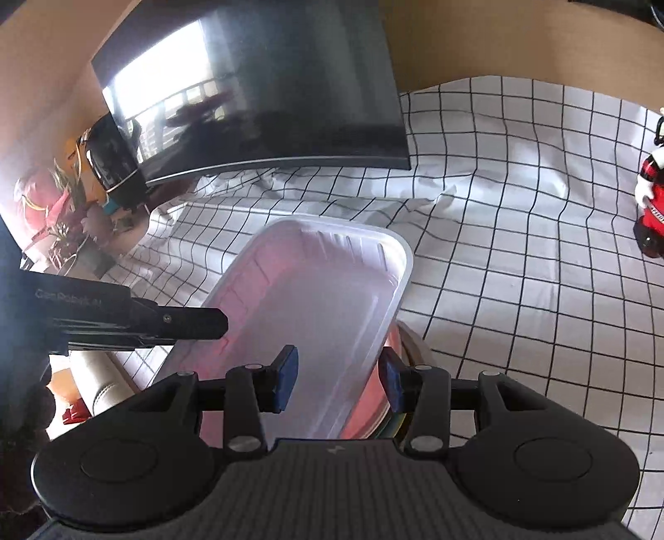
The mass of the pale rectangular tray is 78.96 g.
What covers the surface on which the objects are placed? A white cloth with dark grid lines
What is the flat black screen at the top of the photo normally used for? It is normally used for displaying images or video.
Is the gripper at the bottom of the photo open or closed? The gripper is open.
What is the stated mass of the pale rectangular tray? 78.96 g
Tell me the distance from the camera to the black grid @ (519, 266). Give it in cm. 33.7 cm
